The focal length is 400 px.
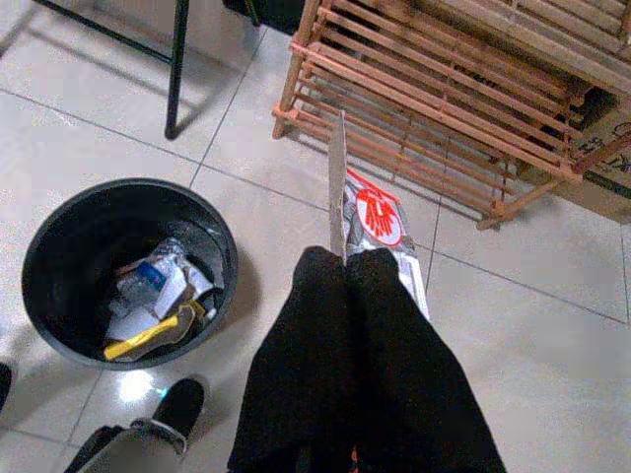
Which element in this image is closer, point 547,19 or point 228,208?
point 547,19

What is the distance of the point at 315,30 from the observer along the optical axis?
26.80 inches

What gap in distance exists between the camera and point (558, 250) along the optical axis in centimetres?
97.8

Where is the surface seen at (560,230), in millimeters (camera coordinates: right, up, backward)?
(626, 6, -1006)

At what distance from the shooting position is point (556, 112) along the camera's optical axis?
2.782 feet

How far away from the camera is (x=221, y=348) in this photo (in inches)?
28.31

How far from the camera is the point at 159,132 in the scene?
85.3 cm

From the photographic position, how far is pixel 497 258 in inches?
36.65

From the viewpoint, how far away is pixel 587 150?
0.897 metres

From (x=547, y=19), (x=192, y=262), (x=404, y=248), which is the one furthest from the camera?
(x=192, y=262)

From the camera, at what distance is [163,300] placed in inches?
25.50

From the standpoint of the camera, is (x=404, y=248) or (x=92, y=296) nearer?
(x=404, y=248)

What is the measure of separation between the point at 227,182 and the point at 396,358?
818mm

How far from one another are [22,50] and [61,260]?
0.588 metres

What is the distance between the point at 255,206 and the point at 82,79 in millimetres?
468

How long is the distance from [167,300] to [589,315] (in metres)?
0.929

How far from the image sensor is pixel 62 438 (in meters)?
0.628

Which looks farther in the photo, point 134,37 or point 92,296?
point 134,37

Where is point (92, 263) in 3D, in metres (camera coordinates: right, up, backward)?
(-0.359, -0.050, -0.641)

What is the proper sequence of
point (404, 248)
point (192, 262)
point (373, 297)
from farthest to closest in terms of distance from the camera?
point (192, 262) > point (404, 248) > point (373, 297)

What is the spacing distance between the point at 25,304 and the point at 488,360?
0.819m

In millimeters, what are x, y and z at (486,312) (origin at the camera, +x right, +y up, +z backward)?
(380, -177, -874)

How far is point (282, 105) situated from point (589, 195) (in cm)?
80.5
